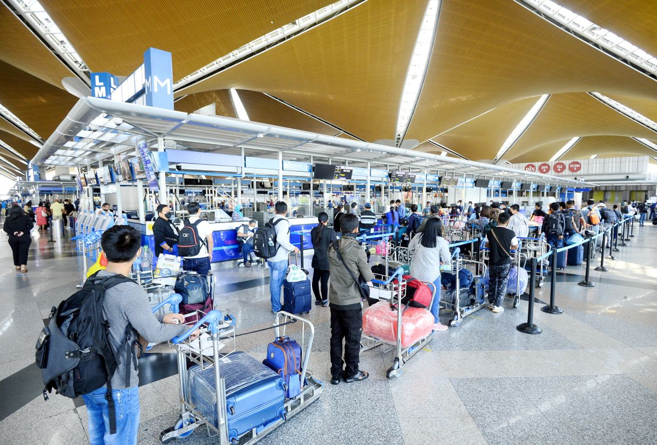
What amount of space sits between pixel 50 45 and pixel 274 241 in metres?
19.3

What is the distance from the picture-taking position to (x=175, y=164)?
9266mm

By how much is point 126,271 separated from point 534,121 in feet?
138

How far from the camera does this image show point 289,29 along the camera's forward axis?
17.6m

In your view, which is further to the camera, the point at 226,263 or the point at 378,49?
the point at 378,49

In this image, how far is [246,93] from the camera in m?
29.7

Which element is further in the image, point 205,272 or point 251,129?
point 251,129

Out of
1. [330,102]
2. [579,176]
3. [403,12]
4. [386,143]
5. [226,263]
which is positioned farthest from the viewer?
[579,176]

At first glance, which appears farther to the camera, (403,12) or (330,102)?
(330,102)

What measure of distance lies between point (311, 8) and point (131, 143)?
999cm

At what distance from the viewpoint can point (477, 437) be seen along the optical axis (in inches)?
103

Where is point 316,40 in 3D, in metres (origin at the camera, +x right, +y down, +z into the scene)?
(-0.66, -9.81, 17.88)

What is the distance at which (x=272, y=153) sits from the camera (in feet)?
47.3

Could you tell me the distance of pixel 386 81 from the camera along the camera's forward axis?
2194 cm

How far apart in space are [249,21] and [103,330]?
1682cm

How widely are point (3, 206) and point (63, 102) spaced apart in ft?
51.1

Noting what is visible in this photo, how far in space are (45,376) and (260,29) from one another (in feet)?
57.7

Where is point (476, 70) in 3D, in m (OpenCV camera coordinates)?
(8.88, -9.11, 19.89)

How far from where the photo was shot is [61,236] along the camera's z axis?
1675 centimetres

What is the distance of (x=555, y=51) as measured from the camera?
1631cm

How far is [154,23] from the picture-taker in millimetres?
14469

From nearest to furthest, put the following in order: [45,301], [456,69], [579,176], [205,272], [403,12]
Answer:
[205,272] < [45,301] < [403,12] < [456,69] < [579,176]

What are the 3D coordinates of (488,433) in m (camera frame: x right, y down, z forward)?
(1.29, 1.69, 2.66)
